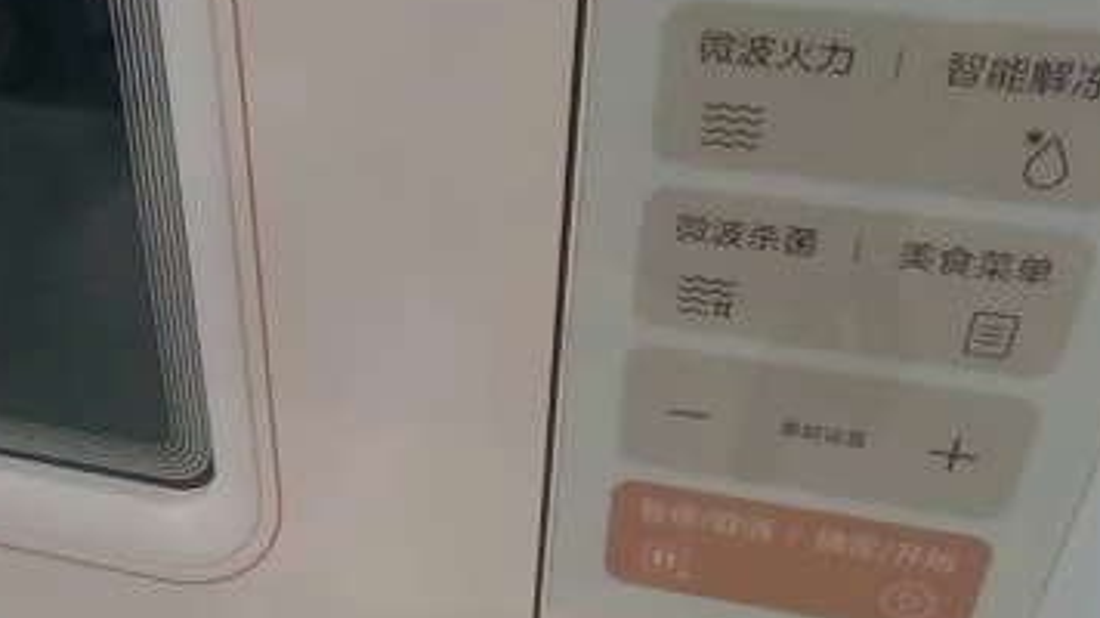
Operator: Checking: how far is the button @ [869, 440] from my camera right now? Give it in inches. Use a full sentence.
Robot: From the viewpoint of this photo, the button @ [869, 440] is 7.0 inches away.
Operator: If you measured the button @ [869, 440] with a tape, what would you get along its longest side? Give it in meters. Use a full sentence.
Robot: The estimate for the length of the button @ [869, 440] is 0.058 meters.
